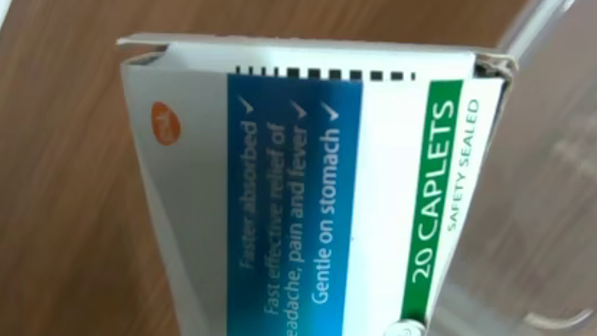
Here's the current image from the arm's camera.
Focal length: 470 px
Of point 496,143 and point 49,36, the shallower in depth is point 496,143.
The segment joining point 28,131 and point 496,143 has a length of 13.4 inches.
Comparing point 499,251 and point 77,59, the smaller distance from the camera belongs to point 499,251.
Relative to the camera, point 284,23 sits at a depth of 11.7 inches.
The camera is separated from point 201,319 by 2.5 inches.
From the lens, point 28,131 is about 14.5 inches away.
